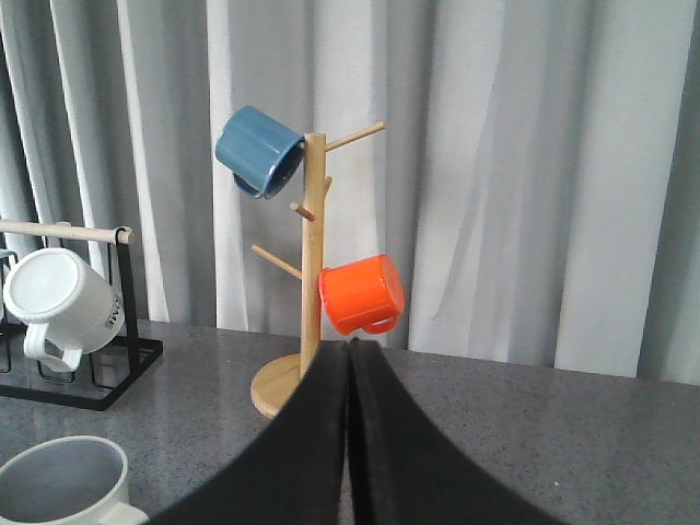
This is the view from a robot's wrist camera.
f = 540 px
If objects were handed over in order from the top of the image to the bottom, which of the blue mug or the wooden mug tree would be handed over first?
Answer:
the blue mug
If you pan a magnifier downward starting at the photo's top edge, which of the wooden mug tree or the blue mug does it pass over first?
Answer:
the blue mug
